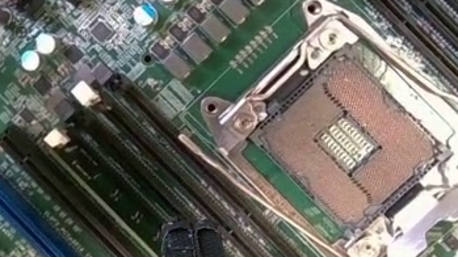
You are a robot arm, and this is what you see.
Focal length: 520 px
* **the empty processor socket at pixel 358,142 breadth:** 0.058 m
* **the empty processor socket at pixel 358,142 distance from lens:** 0.203 m
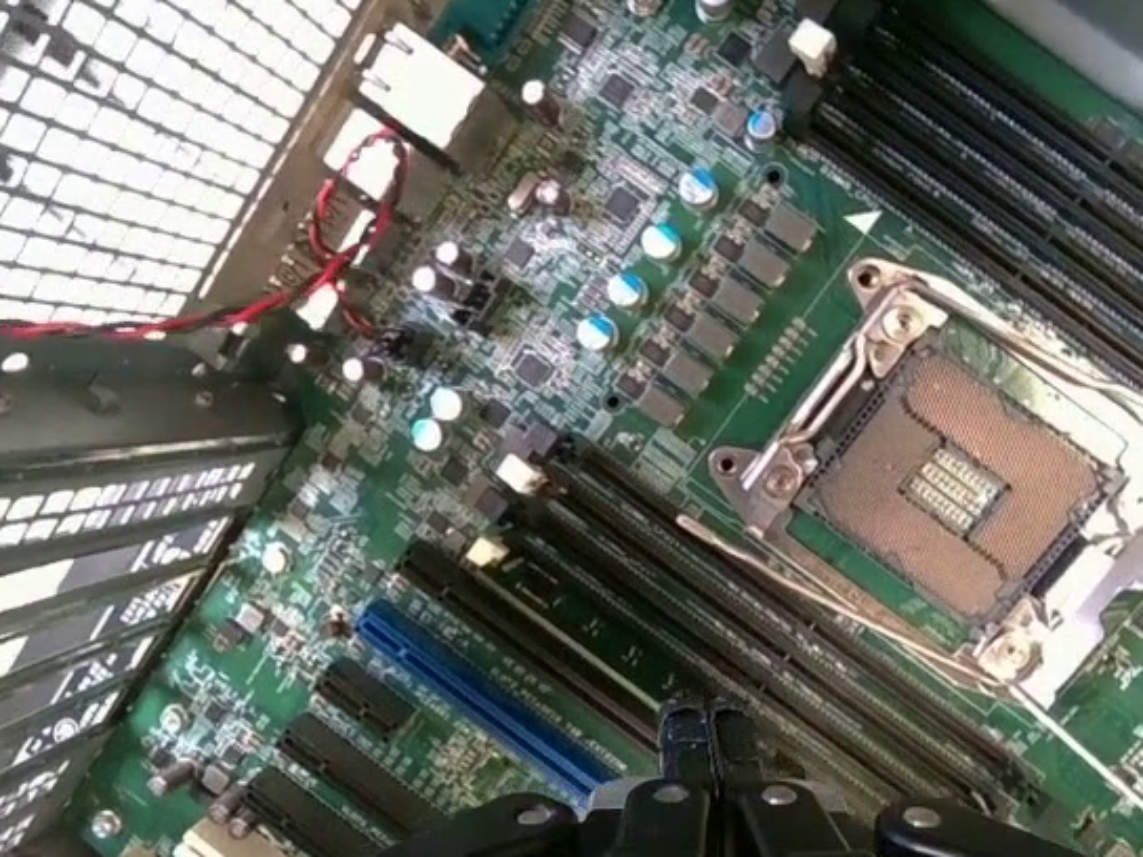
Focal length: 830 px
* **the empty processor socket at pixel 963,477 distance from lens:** 0.199 m
